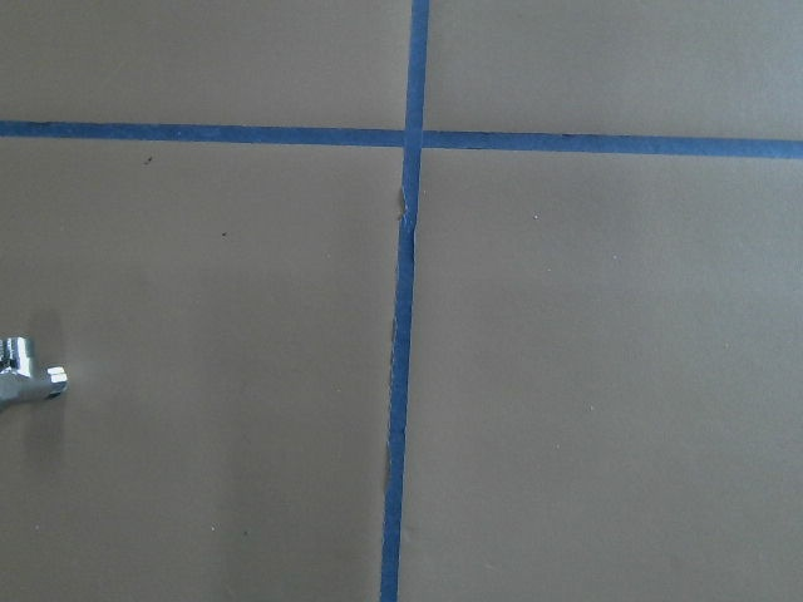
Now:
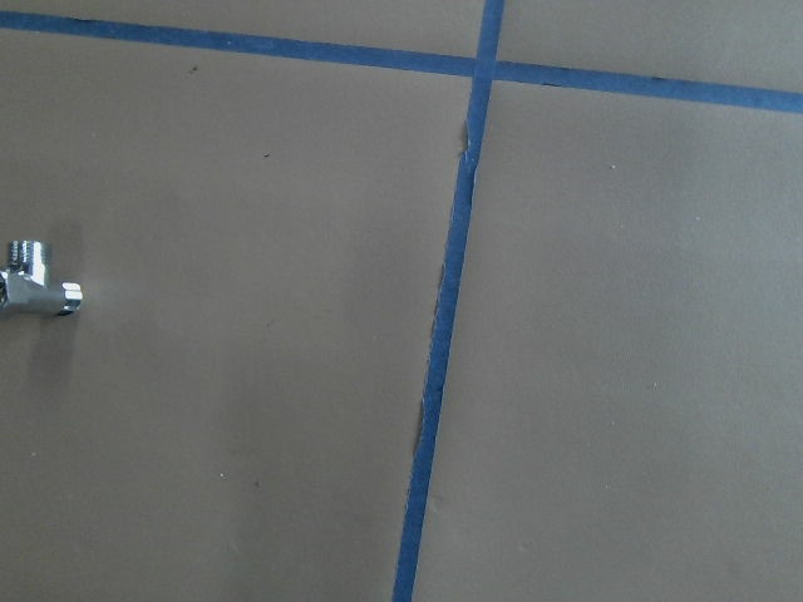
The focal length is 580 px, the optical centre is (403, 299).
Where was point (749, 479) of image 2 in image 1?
[682, 484]
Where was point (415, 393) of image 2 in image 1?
[381, 437]
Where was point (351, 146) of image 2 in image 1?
[301, 218]
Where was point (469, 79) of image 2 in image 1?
[401, 149]
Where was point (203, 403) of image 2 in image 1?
[189, 465]
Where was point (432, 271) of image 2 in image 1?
[384, 325]
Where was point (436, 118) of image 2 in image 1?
[374, 187]
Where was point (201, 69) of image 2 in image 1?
[155, 160]
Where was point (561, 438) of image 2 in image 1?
[514, 464]
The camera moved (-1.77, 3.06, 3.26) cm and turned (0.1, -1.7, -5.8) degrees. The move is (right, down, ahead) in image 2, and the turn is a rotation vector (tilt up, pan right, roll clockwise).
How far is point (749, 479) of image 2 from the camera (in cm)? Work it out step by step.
Same point in image 1: (682, 484)
Lens distortion: small
Corrected for the turn = (682, 484) rotated by (-0.1, 1.7, 5.8) degrees = (683, 516)
Shift in x = 683 - 749 = -66 px
Pixels from centre = 683 - 403 = 280 px
Depth = (focal length × move right - pixels from centre × move ahead) / shift = (580 × (-1.77) - 280 × 3.26) / (-66) = (-1026.6 - 912.8) / (-66) = -1939.4 / (-66) = 29.4 cm
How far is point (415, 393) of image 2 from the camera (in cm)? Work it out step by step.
Same point in image 1: (381, 437)
Lens distortion: small
Corrected for the turn = (381, 437) rotated by (-0.1, 1.7, 5.8) degrees = (384, 436)
Shift in y = 436 - 393 = 43 px
Pixels from centre = 436 - 299 = 137 px
Depth = (focal length × move down - pixels from centre × move ahead) / shift = (580 × 3.06 - 137 × 3.26) / 43 = (1774.8 - 446.62) / 43 = 1328.18 / 43 = 30.9 cm
